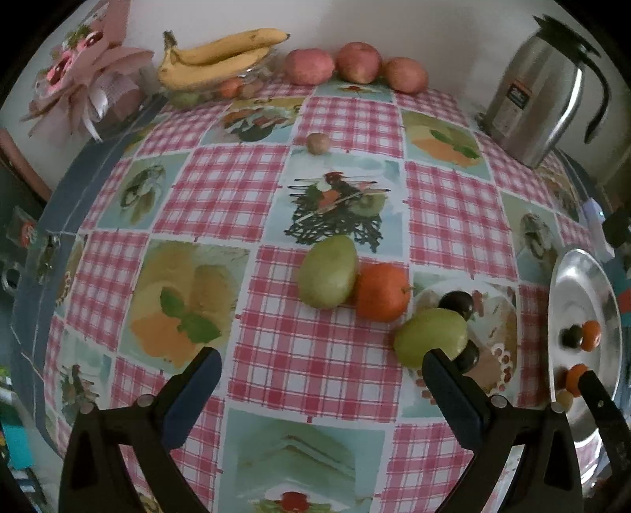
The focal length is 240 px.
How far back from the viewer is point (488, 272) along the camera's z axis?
0.612ft

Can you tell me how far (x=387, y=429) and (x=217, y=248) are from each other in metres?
0.200

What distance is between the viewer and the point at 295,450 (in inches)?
5.52

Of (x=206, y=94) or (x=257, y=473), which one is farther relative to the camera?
(x=206, y=94)

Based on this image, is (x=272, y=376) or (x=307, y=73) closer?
(x=272, y=376)

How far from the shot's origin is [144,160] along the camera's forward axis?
9.74 inches

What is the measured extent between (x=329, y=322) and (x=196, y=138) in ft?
0.940

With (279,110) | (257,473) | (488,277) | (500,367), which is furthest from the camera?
(279,110)

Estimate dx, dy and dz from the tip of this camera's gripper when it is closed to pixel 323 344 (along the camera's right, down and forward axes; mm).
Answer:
(3, 13, 39)

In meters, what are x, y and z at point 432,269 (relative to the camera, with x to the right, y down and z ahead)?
(0.094, -0.007, 0.188)

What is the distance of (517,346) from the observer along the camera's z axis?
16.2cm

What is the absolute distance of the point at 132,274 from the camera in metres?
0.188

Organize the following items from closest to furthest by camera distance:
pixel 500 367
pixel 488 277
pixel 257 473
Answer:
pixel 257 473, pixel 500 367, pixel 488 277

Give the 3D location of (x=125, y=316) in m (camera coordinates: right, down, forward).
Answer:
(-0.185, 0.037, 0.174)

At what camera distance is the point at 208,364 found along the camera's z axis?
0.290ft

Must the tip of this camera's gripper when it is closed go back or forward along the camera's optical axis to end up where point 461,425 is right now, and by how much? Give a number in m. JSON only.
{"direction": "back", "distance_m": 0.067}

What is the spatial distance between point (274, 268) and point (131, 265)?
155mm

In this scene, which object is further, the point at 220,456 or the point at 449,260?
the point at 449,260

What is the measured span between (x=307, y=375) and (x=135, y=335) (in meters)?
0.159

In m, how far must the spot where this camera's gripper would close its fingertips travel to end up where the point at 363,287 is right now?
0.045

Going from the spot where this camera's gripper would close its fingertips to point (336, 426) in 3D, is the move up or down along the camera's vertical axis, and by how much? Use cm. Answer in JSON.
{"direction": "down", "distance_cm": 7.0}

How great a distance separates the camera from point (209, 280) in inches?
7.34

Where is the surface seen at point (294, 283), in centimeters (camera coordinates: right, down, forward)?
(-1.9, 0.5, 18.5)

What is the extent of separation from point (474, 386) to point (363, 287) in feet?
0.307

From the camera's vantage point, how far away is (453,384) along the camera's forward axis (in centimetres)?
7.4

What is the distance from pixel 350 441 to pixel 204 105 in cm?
47.6

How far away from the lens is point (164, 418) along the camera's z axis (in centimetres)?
5.5
